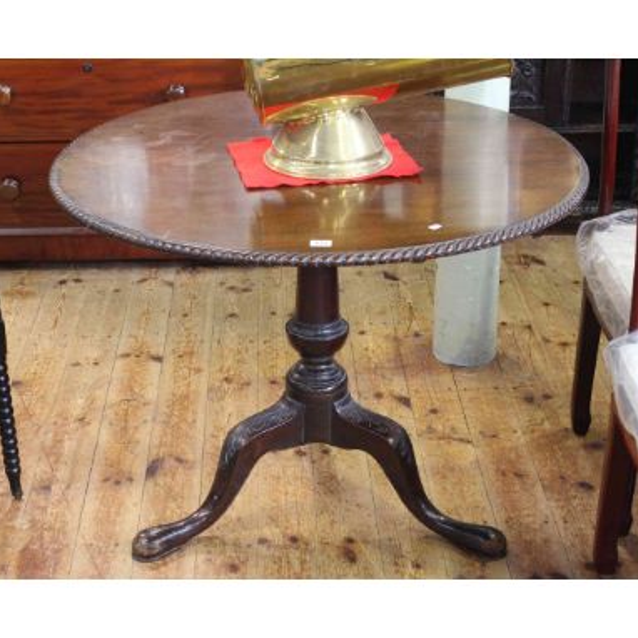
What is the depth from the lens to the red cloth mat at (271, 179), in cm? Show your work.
Edges: (234, 165), (410, 153)
Actual size across the view ~ 31.7 cm
Size in the image = sqrt((410 - 234)**2 + (165 - 153)**2) = 176 px
Focal length ~ 1120 px
Depth = focal length * actual size / size in the image = 1120 * 31.7 / 176 = 201.7 cm
